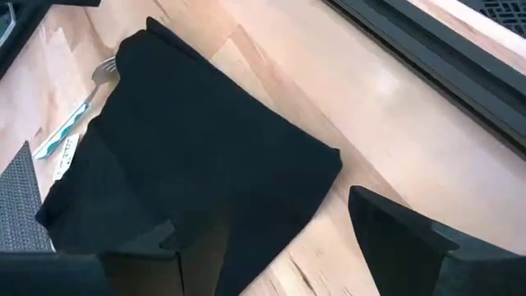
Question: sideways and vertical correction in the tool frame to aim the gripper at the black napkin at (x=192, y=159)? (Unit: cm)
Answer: 6.7 centimetres left, 2.6 centimetres down

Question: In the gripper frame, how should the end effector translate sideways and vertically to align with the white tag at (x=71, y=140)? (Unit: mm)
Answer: 228 millimetres left, 39 millimetres down

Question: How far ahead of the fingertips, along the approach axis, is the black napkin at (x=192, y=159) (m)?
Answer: approx. 0.097 metres

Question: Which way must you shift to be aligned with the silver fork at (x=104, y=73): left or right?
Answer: left

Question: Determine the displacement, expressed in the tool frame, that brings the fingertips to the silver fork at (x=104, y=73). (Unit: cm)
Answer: 18.4 centimetres left, 3.2 centimetres up, 20.1 centimetres forward

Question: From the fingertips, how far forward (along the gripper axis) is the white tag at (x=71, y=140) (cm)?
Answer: approx. 18.7 centimetres

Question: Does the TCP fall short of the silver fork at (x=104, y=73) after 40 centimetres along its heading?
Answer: no

